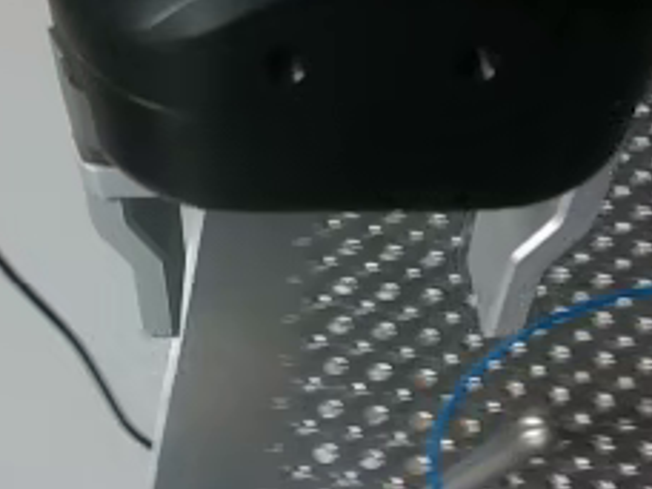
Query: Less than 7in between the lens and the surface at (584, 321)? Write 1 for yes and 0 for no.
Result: 0
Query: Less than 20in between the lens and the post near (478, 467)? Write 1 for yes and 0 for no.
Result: 1
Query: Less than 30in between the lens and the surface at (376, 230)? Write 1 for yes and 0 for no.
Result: 1
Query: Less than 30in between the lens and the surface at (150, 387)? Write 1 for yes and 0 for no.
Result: 1
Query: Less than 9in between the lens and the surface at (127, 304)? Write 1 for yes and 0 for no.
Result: 0
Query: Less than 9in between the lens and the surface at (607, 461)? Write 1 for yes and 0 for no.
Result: 0
